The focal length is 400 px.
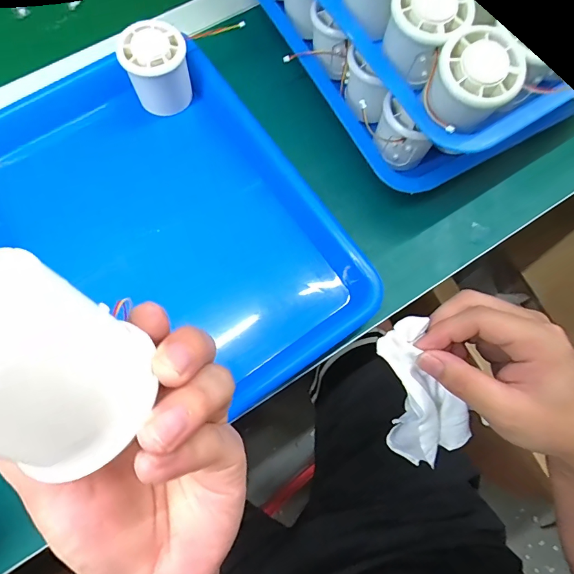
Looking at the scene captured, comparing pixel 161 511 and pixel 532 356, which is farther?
pixel 532 356

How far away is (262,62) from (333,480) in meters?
0.501

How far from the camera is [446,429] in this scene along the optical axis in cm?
28.2

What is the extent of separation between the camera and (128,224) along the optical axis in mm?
401

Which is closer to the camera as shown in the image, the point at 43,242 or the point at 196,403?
the point at 196,403

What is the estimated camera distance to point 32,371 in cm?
10.6

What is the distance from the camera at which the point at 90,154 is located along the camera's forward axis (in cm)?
37.6

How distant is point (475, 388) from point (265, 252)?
0.719ft

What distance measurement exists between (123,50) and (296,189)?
18.7cm

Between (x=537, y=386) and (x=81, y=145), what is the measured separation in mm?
416

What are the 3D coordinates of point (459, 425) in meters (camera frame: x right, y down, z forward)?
(0.121, 0.097, 0.277)

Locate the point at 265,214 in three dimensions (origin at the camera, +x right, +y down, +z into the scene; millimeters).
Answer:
(-20, -68, 371)

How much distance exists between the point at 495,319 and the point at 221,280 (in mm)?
262

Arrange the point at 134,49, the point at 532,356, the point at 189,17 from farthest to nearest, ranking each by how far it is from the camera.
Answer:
the point at 189,17, the point at 134,49, the point at 532,356

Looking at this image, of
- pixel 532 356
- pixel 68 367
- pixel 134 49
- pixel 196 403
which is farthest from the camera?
pixel 134 49

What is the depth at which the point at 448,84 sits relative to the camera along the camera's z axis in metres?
0.263

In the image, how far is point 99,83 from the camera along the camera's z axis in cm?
36.8

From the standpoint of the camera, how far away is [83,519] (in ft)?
0.501

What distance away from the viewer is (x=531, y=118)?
0.936ft

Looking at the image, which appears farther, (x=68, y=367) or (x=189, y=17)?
(x=189, y=17)

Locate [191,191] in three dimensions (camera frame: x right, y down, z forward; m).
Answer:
(-0.094, -0.095, 0.391)

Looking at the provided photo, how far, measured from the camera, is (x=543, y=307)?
35.48 inches

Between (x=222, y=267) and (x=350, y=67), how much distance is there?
220 millimetres
